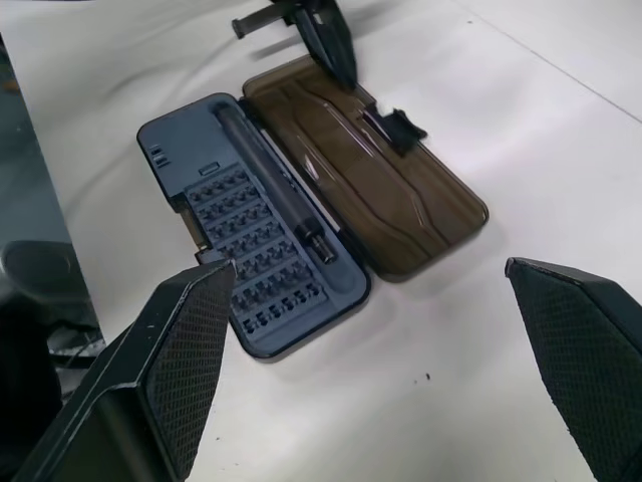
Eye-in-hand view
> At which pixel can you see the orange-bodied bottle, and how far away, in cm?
I can't answer that: there isn't an orange-bodied bottle in the photo.
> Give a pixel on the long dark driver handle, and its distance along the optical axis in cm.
(275,192), 26.7cm
